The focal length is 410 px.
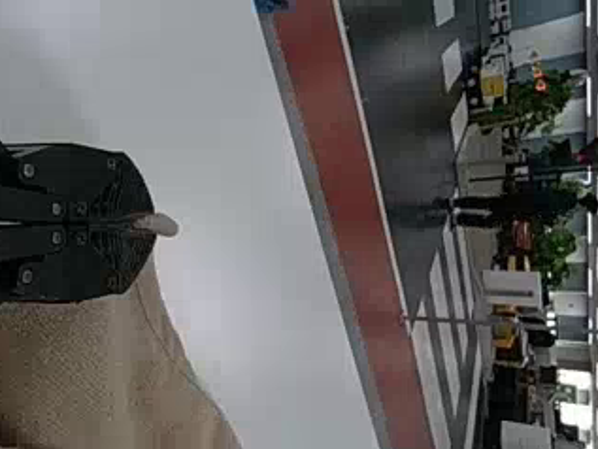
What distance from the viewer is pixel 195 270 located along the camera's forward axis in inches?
14.38

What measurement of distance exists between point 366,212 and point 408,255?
1.104m

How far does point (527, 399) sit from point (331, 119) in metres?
7.658

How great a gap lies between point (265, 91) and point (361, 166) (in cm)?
255.5

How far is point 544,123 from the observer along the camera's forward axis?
7874mm

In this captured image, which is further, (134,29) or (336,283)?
(336,283)

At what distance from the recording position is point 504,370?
314.47 inches

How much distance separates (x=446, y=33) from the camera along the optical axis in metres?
6.296

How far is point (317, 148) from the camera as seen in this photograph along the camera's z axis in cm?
237.7

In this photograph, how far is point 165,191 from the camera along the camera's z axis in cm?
34.1

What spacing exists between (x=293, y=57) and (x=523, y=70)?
12.379 metres

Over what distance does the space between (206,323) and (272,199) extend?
16.1 cm

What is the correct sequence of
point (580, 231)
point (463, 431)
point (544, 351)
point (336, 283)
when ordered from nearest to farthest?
point (336, 283) → point (463, 431) → point (544, 351) → point (580, 231)

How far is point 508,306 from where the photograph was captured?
7543 mm

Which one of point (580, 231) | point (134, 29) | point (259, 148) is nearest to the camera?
point (134, 29)

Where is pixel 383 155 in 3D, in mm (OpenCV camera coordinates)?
(703, -574, 3419)

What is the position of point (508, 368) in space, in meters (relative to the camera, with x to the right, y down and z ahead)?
(4.080, 2.820, 8.035)

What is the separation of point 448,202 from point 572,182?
8.611 m

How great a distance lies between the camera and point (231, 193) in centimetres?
40.9

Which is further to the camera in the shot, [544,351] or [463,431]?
[544,351]

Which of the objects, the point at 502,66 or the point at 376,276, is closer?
the point at 376,276

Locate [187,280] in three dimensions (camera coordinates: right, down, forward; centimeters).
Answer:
(-9.8, 4.9, 35.8)

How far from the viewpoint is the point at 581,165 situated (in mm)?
5580
